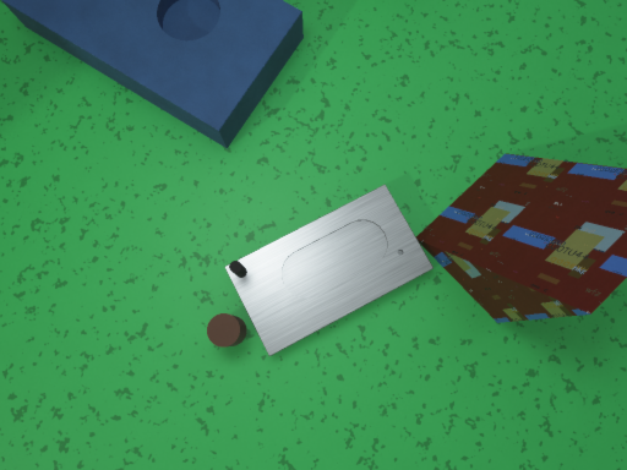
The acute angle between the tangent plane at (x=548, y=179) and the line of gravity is 33 degrees.
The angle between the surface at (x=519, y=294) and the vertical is 0 degrees.
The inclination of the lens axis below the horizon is 79 degrees.
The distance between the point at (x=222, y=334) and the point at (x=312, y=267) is 0.08 metres.
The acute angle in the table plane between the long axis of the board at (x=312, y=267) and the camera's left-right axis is 28 degrees.
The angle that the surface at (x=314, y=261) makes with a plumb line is 90 degrees.
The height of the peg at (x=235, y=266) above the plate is 0.03 metres.
